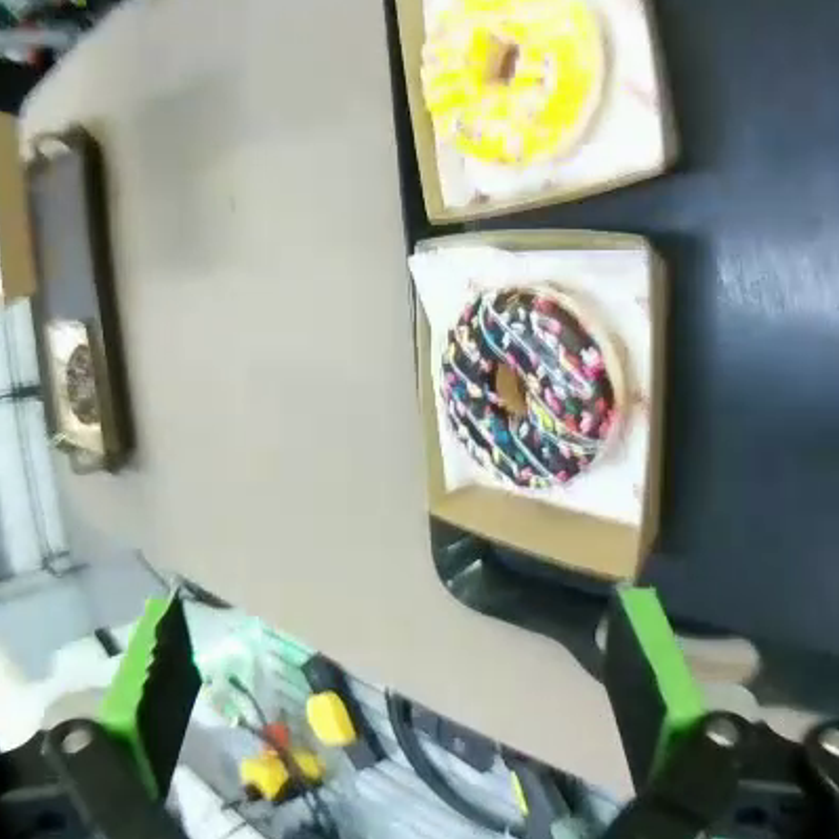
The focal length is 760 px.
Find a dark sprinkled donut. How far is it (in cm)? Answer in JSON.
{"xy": [522, 329], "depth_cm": 32.2}
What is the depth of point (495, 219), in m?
0.346
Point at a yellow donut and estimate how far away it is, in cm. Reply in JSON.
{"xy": [514, 55], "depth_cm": 30.0}
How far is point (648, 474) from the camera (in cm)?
30.0
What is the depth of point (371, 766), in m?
0.809
